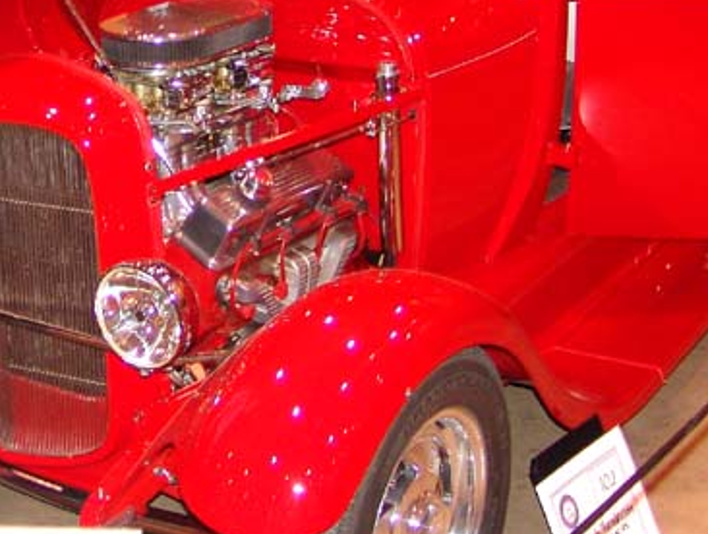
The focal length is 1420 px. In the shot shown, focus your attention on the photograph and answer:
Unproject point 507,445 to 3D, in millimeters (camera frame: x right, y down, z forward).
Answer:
(323, 376, 3097)

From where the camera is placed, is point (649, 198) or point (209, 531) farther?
point (649, 198)

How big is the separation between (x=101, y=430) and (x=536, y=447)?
54.6 inches

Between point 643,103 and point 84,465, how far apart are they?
1.62 m

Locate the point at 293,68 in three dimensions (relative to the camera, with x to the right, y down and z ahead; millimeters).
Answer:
(-139, -456, 3255)

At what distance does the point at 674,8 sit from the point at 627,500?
1.17m

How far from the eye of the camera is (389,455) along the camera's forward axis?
8.70ft

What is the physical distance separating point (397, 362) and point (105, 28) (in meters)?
0.94

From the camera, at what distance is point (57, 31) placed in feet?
12.2

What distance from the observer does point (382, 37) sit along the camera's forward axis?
318 centimetres

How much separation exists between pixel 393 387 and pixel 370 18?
0.98 metres

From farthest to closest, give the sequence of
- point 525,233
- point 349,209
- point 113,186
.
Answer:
1. point 525,233
2. point 349,209
3. point 113,186

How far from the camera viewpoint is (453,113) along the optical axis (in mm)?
3332

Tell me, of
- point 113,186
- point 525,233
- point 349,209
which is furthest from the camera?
point 525,233

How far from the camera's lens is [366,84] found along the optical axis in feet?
10.5

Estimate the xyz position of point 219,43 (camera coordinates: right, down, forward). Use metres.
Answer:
(-0.27, -0.46, 2.87)

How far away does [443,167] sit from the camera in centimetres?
336

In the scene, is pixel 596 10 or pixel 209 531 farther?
pixel 596 10

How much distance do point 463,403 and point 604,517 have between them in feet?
1.51

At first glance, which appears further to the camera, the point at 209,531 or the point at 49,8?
the point at 49,8

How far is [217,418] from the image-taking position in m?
2.52

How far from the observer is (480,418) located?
9.72ft

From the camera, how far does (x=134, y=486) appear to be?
2.63 meters
